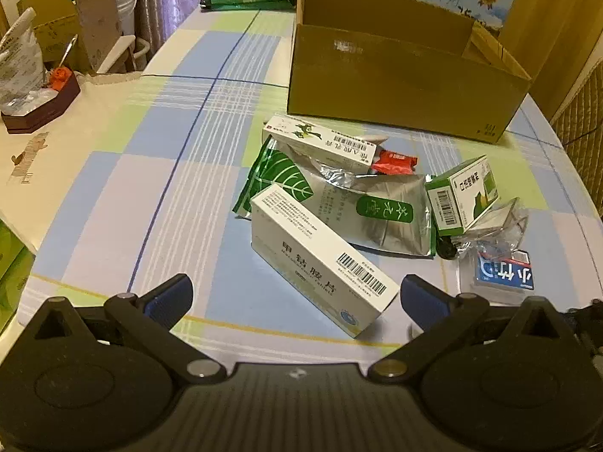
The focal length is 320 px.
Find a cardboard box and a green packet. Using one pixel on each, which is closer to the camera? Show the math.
Cardboard box: pixel (372, 56), depth ≈ 33.3 cm
Green packet: pixel (379, 212), depth ≈ 27.7 cm
Depths: 27.7 < 33.3
Answer: green packet
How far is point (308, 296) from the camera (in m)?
0.251
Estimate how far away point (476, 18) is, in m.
0.582
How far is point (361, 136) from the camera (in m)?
0.364
